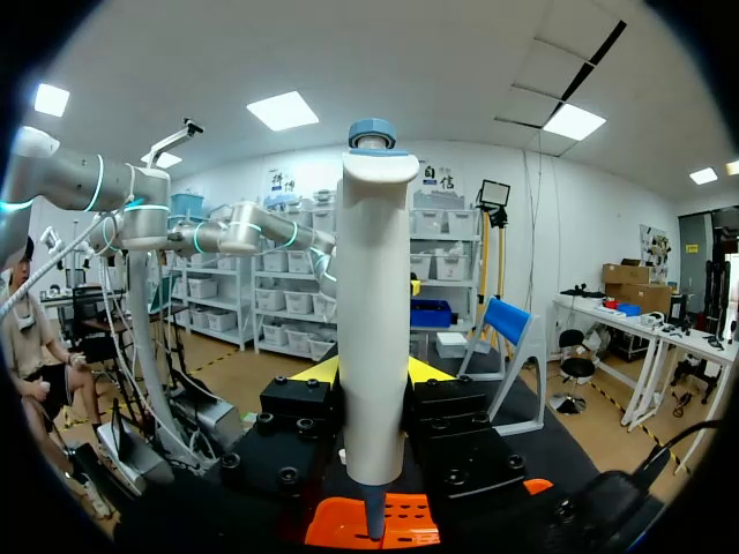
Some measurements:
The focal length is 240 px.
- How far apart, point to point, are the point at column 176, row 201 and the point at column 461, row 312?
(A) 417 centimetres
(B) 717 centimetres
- (A)
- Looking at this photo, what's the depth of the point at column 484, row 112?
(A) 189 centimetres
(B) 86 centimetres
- (A)
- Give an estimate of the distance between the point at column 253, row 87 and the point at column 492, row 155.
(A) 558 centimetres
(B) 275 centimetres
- (B)
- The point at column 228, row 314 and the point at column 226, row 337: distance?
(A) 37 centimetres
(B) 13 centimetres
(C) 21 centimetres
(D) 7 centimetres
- (A)
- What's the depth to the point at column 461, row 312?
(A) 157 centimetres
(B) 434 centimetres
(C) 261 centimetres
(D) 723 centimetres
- (C)
